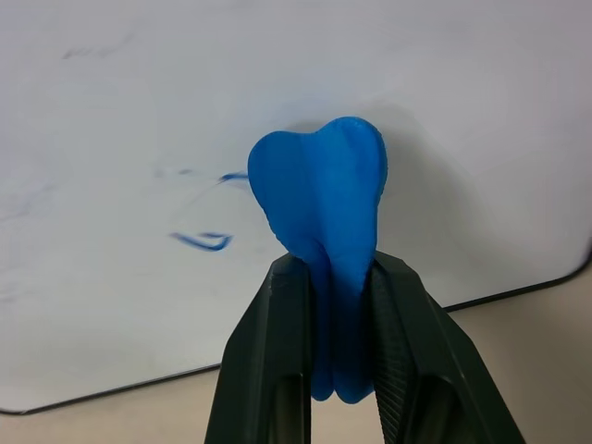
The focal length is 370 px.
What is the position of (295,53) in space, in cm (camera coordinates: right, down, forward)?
(0.1, -4.4, 9.4)

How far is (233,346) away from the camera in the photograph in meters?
0.07

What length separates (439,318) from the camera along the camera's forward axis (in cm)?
6.7

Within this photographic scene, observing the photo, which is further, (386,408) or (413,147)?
(413,147)

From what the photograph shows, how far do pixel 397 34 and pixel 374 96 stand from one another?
0.02 meters

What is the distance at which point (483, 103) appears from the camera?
0.336 ft

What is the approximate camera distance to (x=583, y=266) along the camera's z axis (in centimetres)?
14.6

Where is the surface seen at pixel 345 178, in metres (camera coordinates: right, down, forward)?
(0.013, -0.010, 0.085)

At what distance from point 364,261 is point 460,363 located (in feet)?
0.09

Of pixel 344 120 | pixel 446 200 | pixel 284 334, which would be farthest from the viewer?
pixel 446 200

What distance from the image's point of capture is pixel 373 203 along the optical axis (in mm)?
82

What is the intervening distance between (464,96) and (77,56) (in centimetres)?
10.2

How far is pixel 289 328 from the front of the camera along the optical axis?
6.5 cm

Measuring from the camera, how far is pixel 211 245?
0.13 metres

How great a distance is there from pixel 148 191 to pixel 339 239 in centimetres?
6.5

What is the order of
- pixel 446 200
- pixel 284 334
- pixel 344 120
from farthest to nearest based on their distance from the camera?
1. pixel 446 200
2. pixel 344 120
3. pixel 284 334

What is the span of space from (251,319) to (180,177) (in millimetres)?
60

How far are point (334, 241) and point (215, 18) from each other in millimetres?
60

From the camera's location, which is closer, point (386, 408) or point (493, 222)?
point (386, 408)

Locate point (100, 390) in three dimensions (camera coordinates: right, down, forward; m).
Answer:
(-0.100, 0.088, 0.189)

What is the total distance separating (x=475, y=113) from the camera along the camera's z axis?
104mm

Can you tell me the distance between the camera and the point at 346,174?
0.09 m
